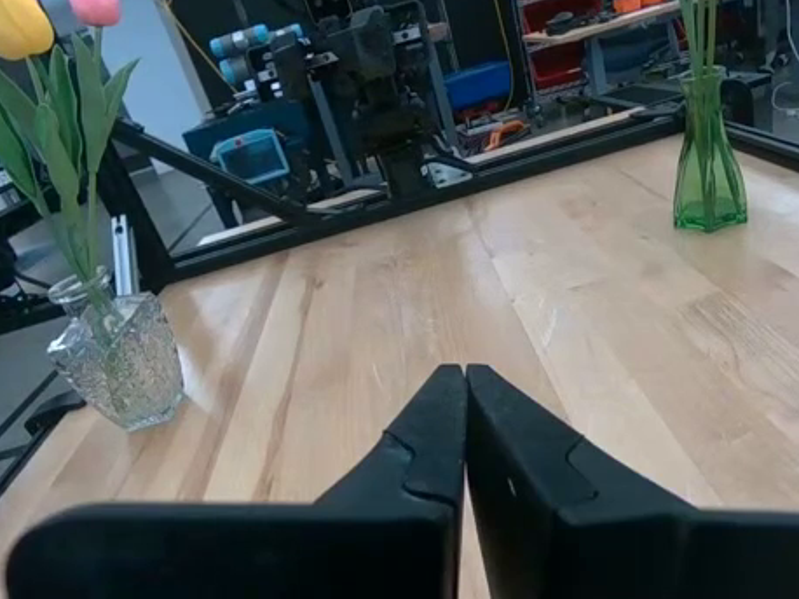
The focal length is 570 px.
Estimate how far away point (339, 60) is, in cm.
54.7
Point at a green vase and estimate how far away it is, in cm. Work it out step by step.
Position in the image: (712, 206)
Edge pixels: (710, 70), (710, 231)
Span in pixels = 231 − 70 = 161 px
Actual span ≈ 12.8 cm
Distance from the camera = focal length × actual span / span in pixels = 570 × 12.8 / 161 = 45.3 cm
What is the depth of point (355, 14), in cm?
52.1
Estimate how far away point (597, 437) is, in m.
0.31
